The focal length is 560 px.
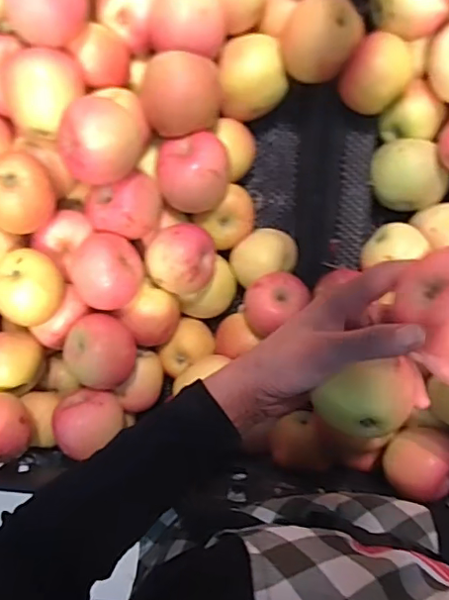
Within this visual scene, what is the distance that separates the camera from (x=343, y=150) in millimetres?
557

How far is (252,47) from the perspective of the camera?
53.6 centimetres

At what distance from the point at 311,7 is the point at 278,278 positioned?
22.4 cm

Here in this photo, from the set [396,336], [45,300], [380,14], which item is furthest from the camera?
[380,14]

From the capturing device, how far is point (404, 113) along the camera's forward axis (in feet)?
1.78

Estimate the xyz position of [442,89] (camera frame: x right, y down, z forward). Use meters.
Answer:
(0.182, -0.174, 0.519)

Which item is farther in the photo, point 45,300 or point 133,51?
point 133,51

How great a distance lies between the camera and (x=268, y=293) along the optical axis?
500 mm

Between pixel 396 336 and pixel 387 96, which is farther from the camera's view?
pixel 387 96

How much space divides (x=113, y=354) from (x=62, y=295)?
0.244ft

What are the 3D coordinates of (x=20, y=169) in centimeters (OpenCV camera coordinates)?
(-16.8, -10.4, 45.4)

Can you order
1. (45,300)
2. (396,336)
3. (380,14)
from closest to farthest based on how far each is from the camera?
(396,336)
(45,300)
(380,14)

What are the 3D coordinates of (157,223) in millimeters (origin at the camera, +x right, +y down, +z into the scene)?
(-64, -68, 521)

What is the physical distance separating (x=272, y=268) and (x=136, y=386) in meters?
0.17

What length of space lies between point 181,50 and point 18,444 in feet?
1.17

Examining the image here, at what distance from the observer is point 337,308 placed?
36.1cm

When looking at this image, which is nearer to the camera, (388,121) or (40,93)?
(40,93)

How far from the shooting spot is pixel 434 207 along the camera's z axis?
54.6 cm

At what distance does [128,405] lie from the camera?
51.6cm

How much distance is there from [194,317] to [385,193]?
0.21 metres

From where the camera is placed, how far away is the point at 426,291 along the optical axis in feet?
1.08

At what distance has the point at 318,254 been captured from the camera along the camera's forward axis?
547 mm

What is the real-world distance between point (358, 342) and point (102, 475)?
19.8 centimetres
